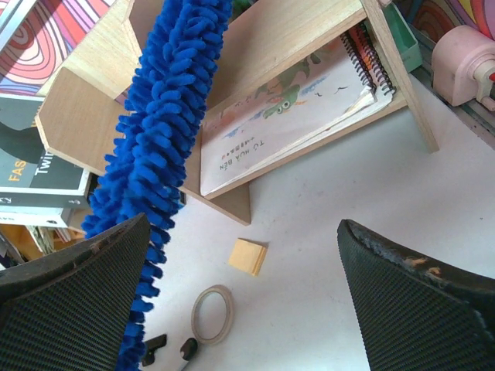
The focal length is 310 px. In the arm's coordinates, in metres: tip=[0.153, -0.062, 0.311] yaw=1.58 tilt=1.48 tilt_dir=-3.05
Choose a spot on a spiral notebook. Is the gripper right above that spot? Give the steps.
Spiral notebook: at (339, 85)
Where the gripper would land: (407, 319)
Gap right in the image ≈ 0.018 m (measured parallel to the ground, though from here the point appears left of the landing spot)
Gap up in the image ≈ 0.252 m
Image right, in the arm's axes = (cos(yaw), sin(yaw)) = (cos(1.58), sin(1.58)) = (-0.009, 1.000)
Image up, in the arm's axes = (-sin(yaw), cos(yaw)) = (-1.000, -0.009)
Move = gap right · image right + gap up · image up = 0.018 · (-0.009, 1.000) + 0.252 · (-1.000, -0.009) = (-0.252, 0.016) m
Goal = tip + move = (0.153, -0.062) + (-0.252, 0.016) = (-0.099, -0.046) m
Length of the move = √((-0.252)² + 0.016²) = 0.253 m
Lined up (within 0.02 m)? 0.253 ≥ 0.02, so no
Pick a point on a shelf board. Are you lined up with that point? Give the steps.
Shelf board: at (277, 32)
Where the gripper would land: (407, 319)
Gap right in the image ≈ -0.004 m
Gap up in the image ≈ 0.245 m
Image right, in the arm's axes = (cos(yaw), sin(yaw)) = (cos(1.58), sin(1.58)) = (-0.009, 1.000)
Image up, in the arm's axes = (-sin(yaw), cos(yaw)) = (-1.000, -0.009)
Move = gap right · image right + gap up · image up = -0.004 · (-0.009, 1.000) + 0.245 · (-1.000, -0.009) = (-0.245, -0.006) m
Goal = tip + move = (0.153, -0.062) + (-0.245, -0.006) = (-0.092, -0.068) m
Length of the move = √((-0.245)² + (-0.006)²) = 0.245 m
Lined up (within 0.02 m)? 0.245 ≥ 0.02, so no
